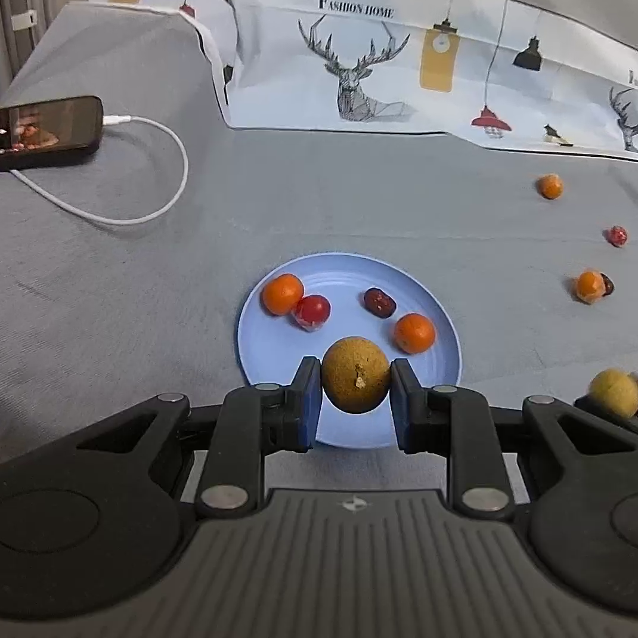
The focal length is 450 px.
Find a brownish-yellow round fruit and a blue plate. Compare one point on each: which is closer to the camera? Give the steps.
Brownish-yellow round fruit: at (356, 382), depth ≈ 12.8 cm
Blue plate: at (276, 370), depth ≈ 35.8 cm
Compare the depths: 12.8 < 35.8
Closer: brownish-yellow round fruit
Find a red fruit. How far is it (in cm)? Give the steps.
Pixel: (312, 310)
Edge pixels: (304, 327), (320, 295)
Span in the image = √((320 - 304)² + (327 - 295)²) = 36 px
Real span ≈ 3.2 cm
Depth = focal length × real span / span in the image = 450 × 3.2 / 36 = 40.0 cm
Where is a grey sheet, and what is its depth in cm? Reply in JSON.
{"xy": [73, 281], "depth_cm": 23.4}
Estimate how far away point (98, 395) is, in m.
0.22
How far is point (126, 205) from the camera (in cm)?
28.2
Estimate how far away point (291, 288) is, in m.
0.38
